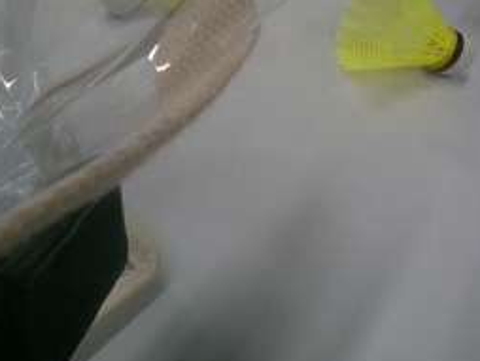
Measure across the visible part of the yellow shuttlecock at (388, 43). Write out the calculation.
Physical size ≈ 5.4 cm
Opposite edges: (357, 69), (433, 7)
Size in pixels = √((433 - 357)² + (69 - 7)²) = 98 px
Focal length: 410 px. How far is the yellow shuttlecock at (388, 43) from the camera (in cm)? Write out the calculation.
Depth = focal length · physical size / size in pixels = 410 · 5.4 / 98 = 22.6 cm
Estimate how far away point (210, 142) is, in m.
0.190
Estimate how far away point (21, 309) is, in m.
0.056
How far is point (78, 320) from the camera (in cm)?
7.0
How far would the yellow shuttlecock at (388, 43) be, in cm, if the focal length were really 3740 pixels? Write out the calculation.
Depth = focal length · physical size / size in pixels = 3740 · 5.4 / 98 = 206.1 cm
